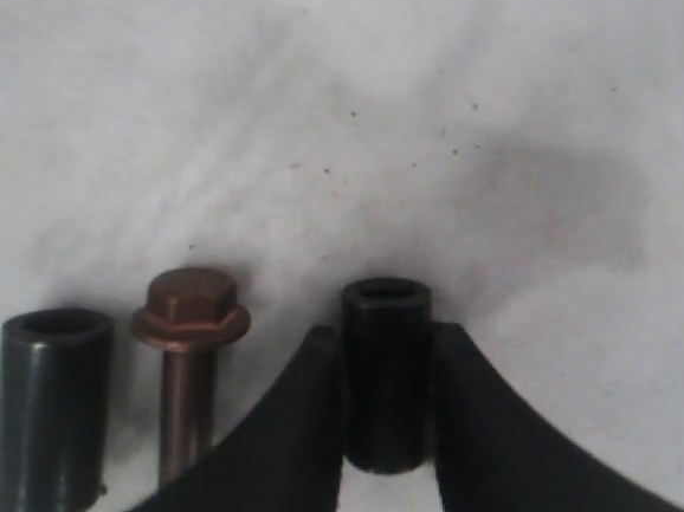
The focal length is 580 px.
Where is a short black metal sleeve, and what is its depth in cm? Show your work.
Position in the image: (385, 406)
Edge pixels: (388, 277), (388, 473)
Size in pixels = 473 − 277 = 196 px
Real size ≈ 3.8 cm
Depth = focal length × real size ÷ size in pixels = 580 × 3.8 ÷ 196 = 11.2 cm
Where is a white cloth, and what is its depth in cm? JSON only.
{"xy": [473, 86], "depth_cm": 13.6}
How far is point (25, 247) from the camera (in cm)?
11.8
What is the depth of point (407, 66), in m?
0.132
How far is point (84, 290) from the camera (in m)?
0.121
